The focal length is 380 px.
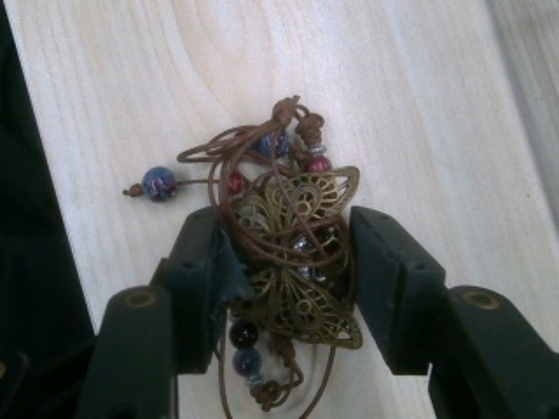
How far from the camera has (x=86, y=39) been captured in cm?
11.0

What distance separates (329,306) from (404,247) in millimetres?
23

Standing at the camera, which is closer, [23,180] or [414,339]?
[414,339]

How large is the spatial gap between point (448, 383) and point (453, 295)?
0.015 m

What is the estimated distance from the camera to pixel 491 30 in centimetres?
11.8

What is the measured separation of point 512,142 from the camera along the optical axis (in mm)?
118

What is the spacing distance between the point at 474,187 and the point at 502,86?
0.032 meters

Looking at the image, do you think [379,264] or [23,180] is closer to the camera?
[379,264]

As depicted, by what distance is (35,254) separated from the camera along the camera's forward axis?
0.579 feet

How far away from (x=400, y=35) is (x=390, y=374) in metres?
0.100

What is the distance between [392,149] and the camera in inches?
4.52

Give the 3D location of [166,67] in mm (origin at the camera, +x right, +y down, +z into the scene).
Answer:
(-34, -43, 111)

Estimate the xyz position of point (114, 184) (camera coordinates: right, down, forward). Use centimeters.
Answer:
(-4.9, -0.8, 10.9)

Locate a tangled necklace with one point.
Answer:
(292, 236)

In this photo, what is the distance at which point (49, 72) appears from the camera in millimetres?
108

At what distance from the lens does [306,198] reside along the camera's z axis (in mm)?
89

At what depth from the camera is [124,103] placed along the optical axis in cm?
11.0

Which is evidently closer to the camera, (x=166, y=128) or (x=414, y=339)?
(x=414, y=339)
